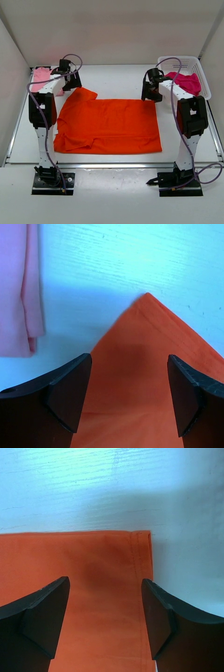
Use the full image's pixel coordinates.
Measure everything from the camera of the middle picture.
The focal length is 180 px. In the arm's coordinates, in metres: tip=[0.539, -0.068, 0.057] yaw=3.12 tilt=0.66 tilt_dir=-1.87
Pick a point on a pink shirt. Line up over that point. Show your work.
Pink shirt: pixel (8, 294)
Spot straight below the gripper: (121, 343)
Gap right in the image ≈ -0.090 m
Gap up in the image ≈ 0.051 m
Image right, in the arm's axes = (cos(yaw), sin(yaw)) = (cos(3.12), sin(3.12)) = (-1.000, 0.022)
Image up, in the arm's axes = (-sin(yaw), cos(yaw)) = (-0.022, -1.000)
Move = gap right · image right + gap up · image up = -0.090 · (-1.000, 0.022) + 0.051 · (-0.022, -1.000) = (0.089, -0.053) m
Target = tip + move = (0.539, -0.068) + (0.089, -0.053) = (0.628, -0.121) m
Distance to move = √(0.089² + (-0.053)²) = 0.104 m
Already lined up (within 0.02 m)? 0.104 ≥ 0.02, so no
